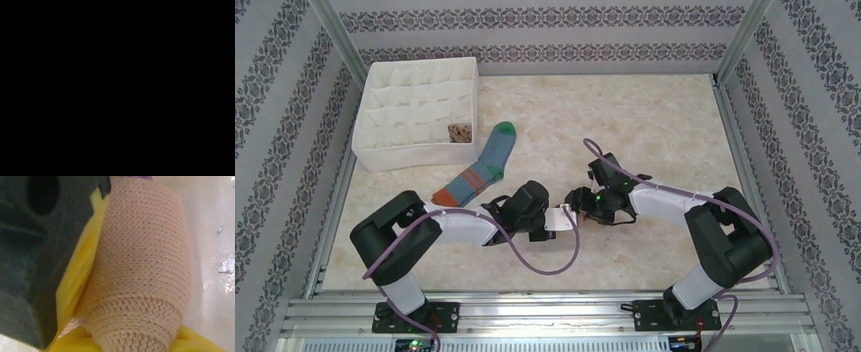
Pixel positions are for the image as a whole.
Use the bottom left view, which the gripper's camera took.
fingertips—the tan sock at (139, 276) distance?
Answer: 3.3 cm
